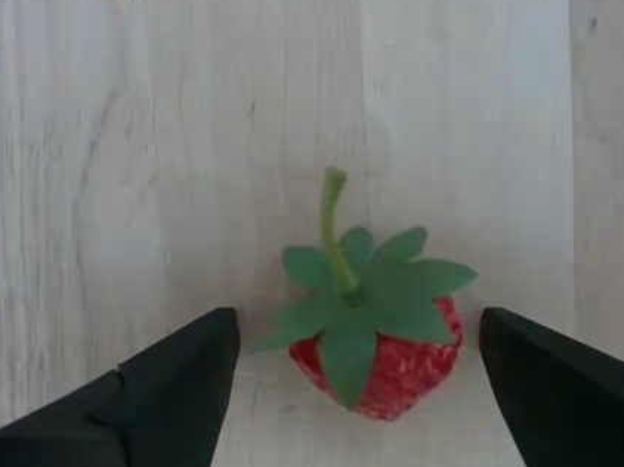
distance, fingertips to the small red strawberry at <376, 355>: 3 centimeters
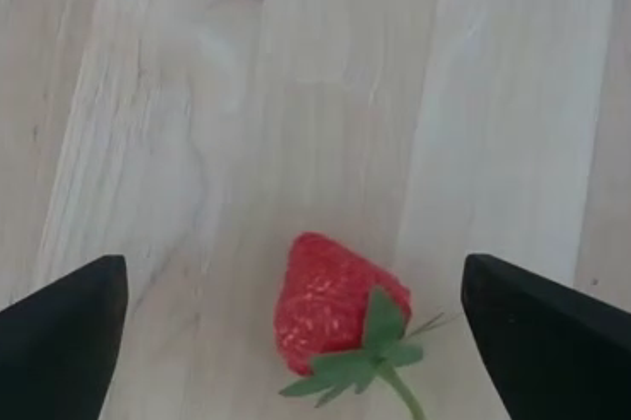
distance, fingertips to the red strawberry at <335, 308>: 2 centimeters
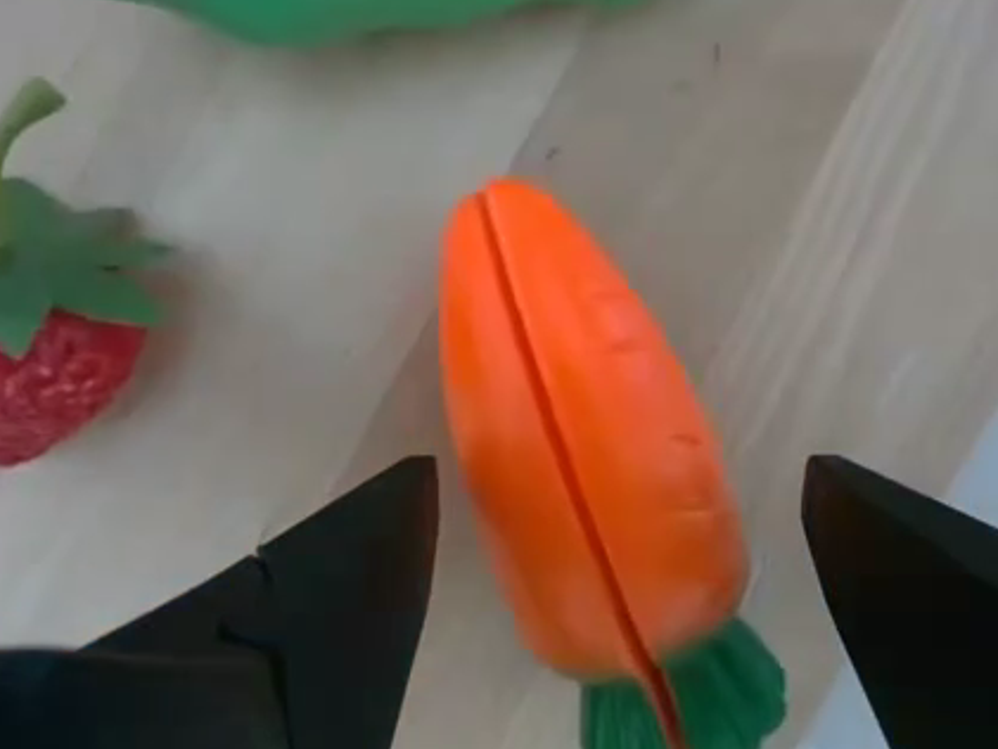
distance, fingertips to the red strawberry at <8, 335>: 8 centimeters
